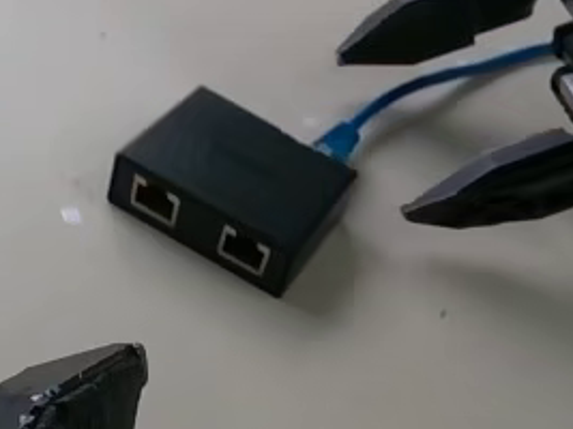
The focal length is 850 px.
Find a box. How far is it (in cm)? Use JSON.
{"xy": [232, 189], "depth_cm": 22.3}
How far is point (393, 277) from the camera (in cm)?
23.9
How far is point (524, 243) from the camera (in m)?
0.267
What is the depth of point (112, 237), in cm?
21.7
